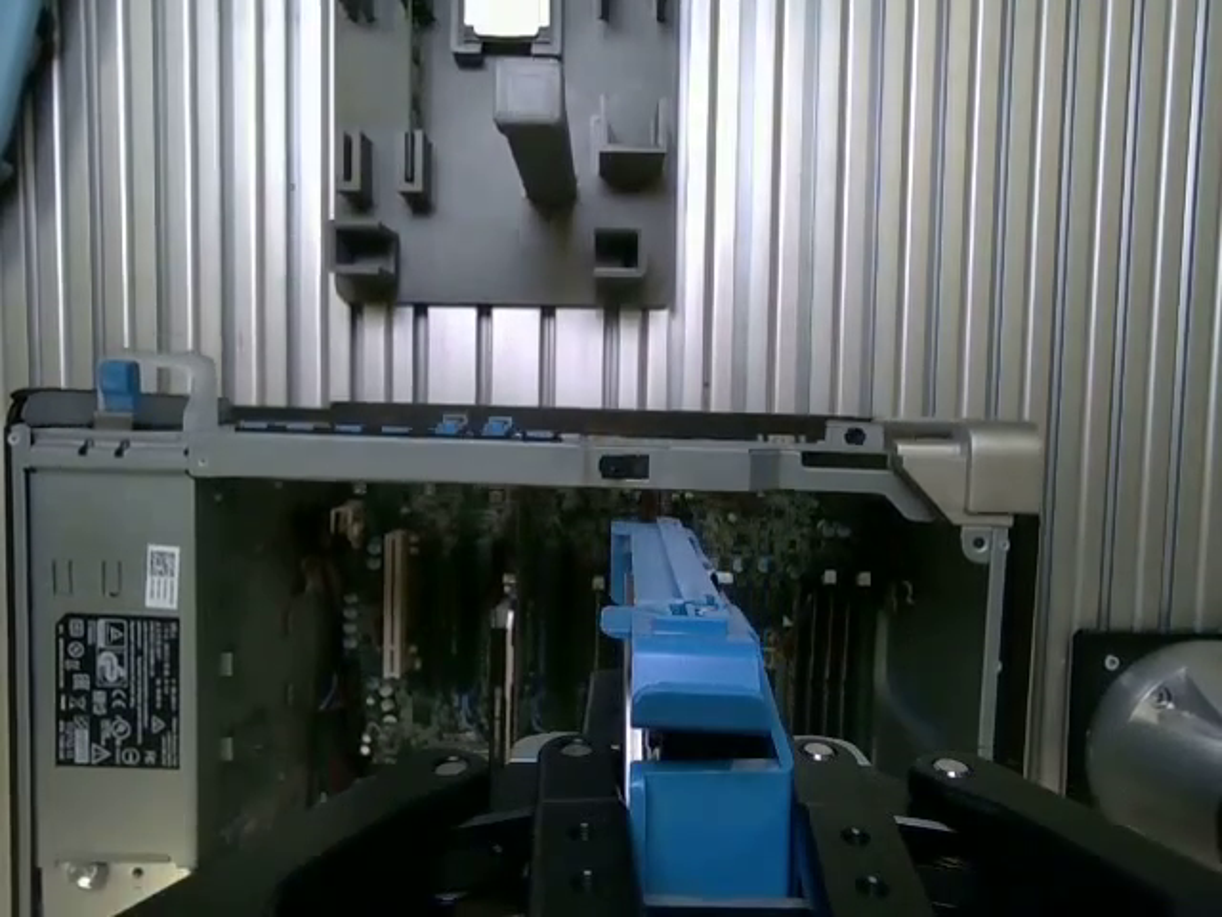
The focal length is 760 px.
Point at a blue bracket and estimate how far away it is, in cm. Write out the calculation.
Pixel: (711, 816)
Edge pixels: (631, 719), (772, 699)
Span in pixels = √((772 − 631)² + (719 − 699)²) = 142 px
Real span ≈ 2.1 cm
Distance = focal length × real span / span in pixels = 760 × 2.1 / 142 = 11.2 cm
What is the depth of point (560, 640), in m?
0.457
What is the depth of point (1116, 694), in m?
0.477
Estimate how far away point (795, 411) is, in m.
0.465
